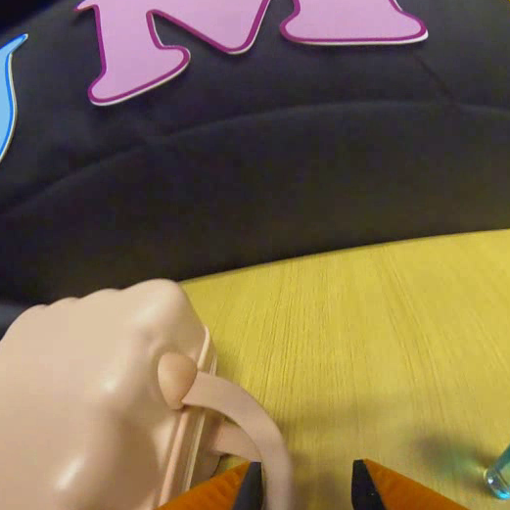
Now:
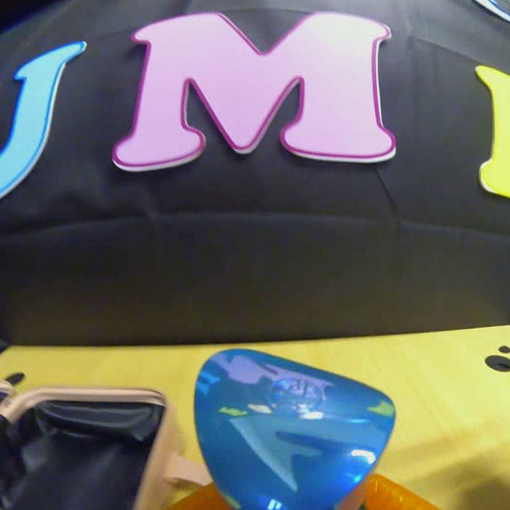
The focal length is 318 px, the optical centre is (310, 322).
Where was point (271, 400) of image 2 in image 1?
moved
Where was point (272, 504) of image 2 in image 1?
moved
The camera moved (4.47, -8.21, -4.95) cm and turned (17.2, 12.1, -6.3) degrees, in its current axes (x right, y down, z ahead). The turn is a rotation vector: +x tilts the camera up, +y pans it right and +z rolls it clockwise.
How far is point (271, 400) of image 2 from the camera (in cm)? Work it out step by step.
In image 1: it moved, so can't triangulate
Depth ≈ 7.2 cm
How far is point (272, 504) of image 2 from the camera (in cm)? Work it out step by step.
In image 1: it moved, so can't triangulate
Depth ≈ 5.7 cm
